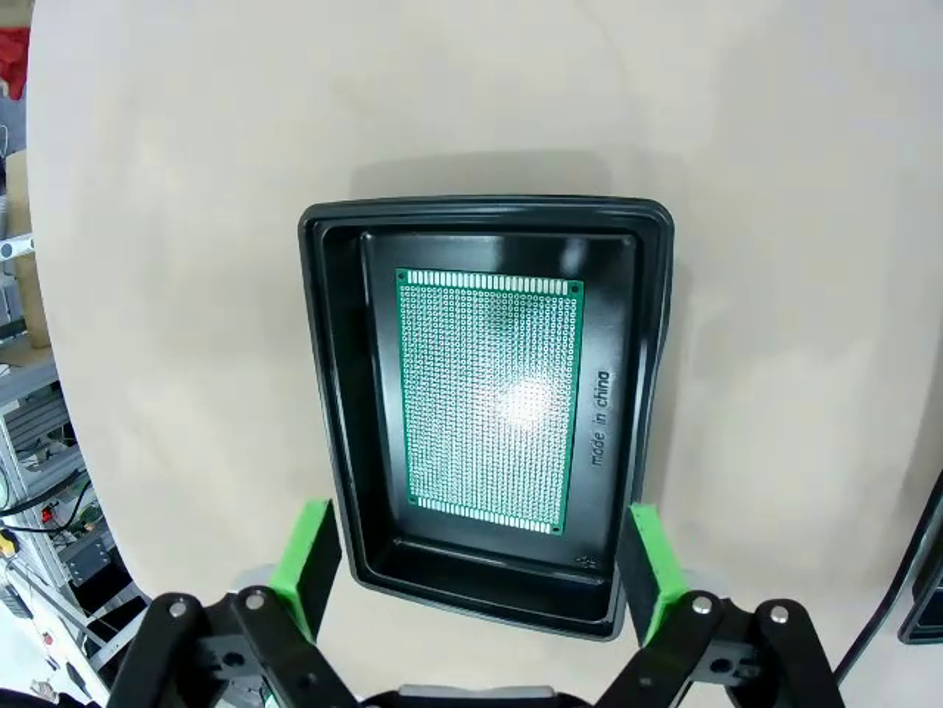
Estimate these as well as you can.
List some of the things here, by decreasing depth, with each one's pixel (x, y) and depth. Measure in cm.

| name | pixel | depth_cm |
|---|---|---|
| metal frame | [39, 416] | 142.2 |
| metal frame | [96, 663] | 118.8 |
| metal frame | [39, 478] | 101.5 |
| metal frame | [19, 382] | 99.6 |
| green perforated circuit board | [489, 363] | 22.2 |
| black plastic tray | [351, 252] | 21.6 |

